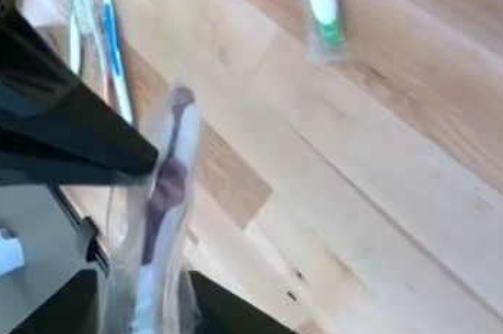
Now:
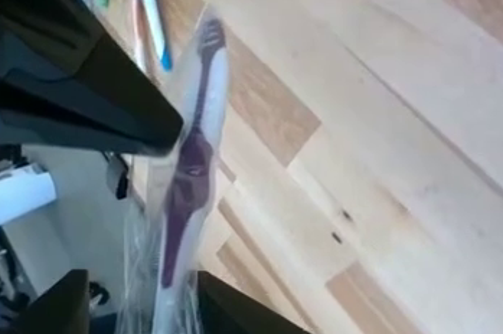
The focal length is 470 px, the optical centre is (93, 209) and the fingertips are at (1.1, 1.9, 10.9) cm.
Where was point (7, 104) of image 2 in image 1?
out of view
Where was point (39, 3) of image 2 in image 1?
[19, 62]
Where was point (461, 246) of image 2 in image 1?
[398, 302]
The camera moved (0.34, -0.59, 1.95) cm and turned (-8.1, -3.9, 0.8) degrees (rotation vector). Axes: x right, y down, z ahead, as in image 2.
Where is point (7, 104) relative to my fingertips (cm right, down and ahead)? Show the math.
Same point in image 1: out of view, so can't triangulate
Estimated depth ≈ 13.7 cm
Right of the camera = (x - centre x) * depth / focal length = (7 - 93) * 13.7 / 470 = -2.5 cm
Down from the camera = (y - centre y) * depth / focal length = (104 - 209) * 13.7 / 470 = -3.1 cm
From the fingertips = (right, down, depth) - fingertips = (-2.5, -3.1, 13.7) - (1.1, 1.9, 10.9) = (-3.6, -5.0, 2.8) cm
Between the fingers? no
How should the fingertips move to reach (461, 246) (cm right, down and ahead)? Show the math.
Same point in image 1: (398, 302)
Lens distortion: small, but the shift is too small to rely on once the turn is undone
Estimated depth ≈ 23.5 cm
Right of the camera ≈ 18.6 cm
Down from the camera ≈ 1.9 cm
From the fingertips = (right, down, depth) - fingertips = (18.6, 1.9, 23.5) - (1.1, 1.9, 10.9) = (17.5, 0.0, 12.6) cm
Between the fingers? no
